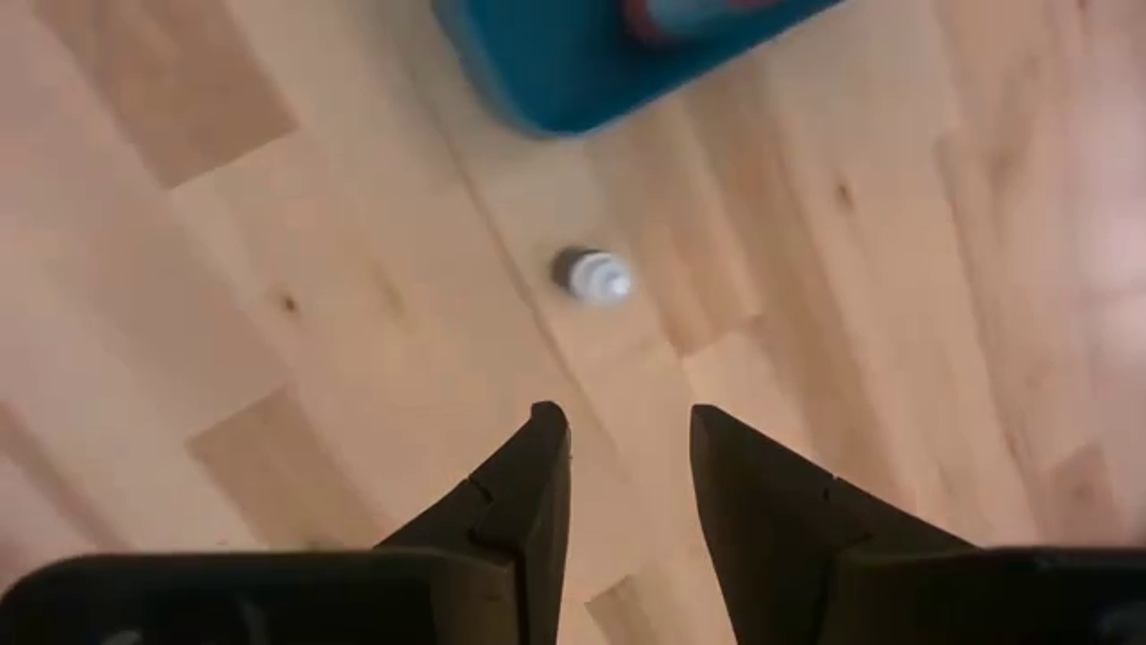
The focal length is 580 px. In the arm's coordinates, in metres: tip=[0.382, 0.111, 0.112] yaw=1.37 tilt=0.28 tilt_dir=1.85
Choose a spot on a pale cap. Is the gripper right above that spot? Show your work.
Pale cap: at (595, 278)
Going straight down, the gripper lands at: (522, 303)
Gap right in the image ≈ 0.018 m
Gap up in the image ≈ 0.014 m
Image right, in the arm's axes = (cos(yaw), sin(yaw)) = (cos(1.37), sin(1.37)) = (0.199, 0.980)
Image up, in the arm's axes = (-sin(yaw), cos(yaw)) = (-0.980, 0.199)
Move = gap right * image right + gap up * image up = 0.018 * (0.199, 0.980) + 0.014 * (-0.980, 0.199) = (-0.010, 0.020) m
Goal = tip + move = (0.382, 0.111) + (-0.010, 0.020) = (0.372, 0.131) m
Length of the move = sqrt((-0.010)^2 + 0.020^2) = 0.022 m
Lined up (within 0.02 m)? 0.022 >= 0.02, so no
